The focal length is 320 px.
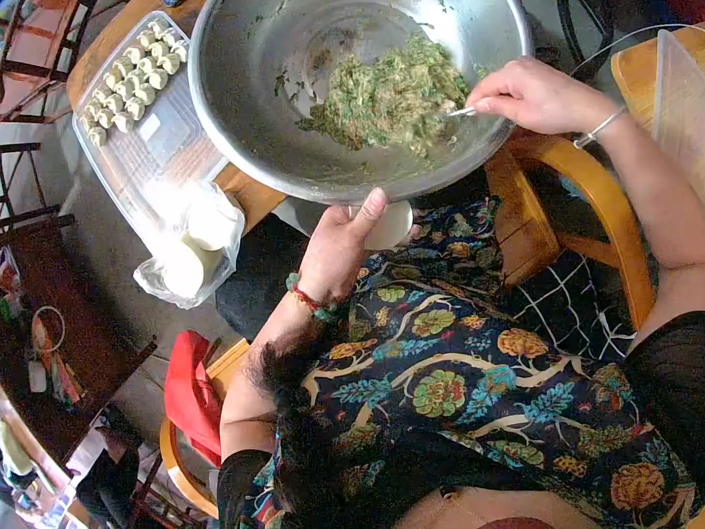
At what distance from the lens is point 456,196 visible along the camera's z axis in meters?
0.447

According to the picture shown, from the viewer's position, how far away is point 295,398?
0.239 metres

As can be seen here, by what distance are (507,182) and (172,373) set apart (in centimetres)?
92.0

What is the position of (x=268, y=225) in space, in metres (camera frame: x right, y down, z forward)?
(-0.163, -0.075, 0.589)

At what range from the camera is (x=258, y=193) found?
440 millimetres

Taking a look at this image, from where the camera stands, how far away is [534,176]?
1.870 ft

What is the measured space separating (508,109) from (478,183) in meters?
0.234

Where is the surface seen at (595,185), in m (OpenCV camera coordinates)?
(0.416, -0.147, 0.419)

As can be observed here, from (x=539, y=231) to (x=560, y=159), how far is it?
179mm

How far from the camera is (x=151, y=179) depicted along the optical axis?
424 millimetres

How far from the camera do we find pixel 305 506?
168mm

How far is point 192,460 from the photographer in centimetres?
61.8

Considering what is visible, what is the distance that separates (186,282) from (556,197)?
0.721 metres

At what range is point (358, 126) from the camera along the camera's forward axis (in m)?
0.396

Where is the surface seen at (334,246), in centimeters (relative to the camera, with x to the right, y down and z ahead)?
(-1.7, -1.7, 29.8)

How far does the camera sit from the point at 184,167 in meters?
0.420

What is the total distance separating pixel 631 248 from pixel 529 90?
415mm
